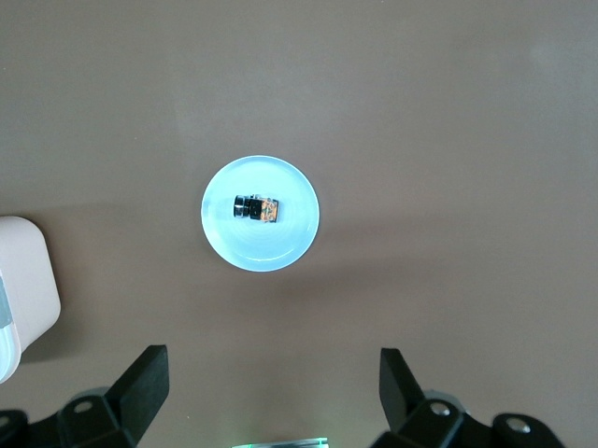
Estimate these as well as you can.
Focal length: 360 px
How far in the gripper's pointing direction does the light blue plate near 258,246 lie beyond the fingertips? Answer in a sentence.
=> The fingertips would come level with the light blue plate near 258,246 after a forward move of 43.2 centimeters.
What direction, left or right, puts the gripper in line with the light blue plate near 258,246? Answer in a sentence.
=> The light blue plate near 258,246 lies to the gripper's left.
